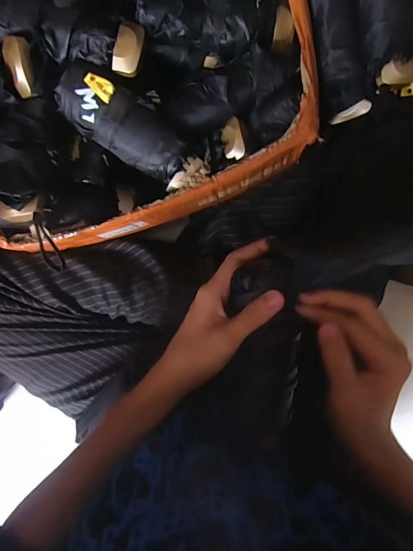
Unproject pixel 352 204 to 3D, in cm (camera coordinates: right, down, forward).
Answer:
(18.2, -8.9, 43.4)

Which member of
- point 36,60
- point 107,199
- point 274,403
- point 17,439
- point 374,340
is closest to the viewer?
point 374,340

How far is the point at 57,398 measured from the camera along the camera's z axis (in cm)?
48.1

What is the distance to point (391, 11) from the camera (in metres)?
0.33

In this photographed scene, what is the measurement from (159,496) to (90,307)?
0.28 meters

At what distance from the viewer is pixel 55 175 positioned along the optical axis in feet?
1.21

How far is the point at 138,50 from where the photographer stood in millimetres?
350

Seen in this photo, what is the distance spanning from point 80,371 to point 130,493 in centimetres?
25.1

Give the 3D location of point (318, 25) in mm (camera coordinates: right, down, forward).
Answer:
(117, -261, 365)

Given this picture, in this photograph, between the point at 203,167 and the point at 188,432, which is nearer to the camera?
the point at 188,432

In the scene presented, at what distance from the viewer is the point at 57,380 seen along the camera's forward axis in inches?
18.84

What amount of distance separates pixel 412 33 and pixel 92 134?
332 mm

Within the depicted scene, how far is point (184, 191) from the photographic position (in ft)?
1.25

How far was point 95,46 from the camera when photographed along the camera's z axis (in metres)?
0.35

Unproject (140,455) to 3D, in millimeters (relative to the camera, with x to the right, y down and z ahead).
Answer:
(-52, 143, 280)

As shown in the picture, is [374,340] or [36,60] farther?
[36,60]

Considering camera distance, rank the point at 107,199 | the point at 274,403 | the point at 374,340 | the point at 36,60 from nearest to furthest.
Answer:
the point at 374,340
the point at 274,403
the point at 36,60
the point at 107,199

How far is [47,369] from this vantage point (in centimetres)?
47.5

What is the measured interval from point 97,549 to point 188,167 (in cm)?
33.8

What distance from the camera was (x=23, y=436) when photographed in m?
1.51

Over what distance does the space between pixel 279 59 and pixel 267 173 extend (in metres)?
0.12

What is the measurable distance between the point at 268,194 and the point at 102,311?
0.912 ft

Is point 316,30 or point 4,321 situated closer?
point 316,30
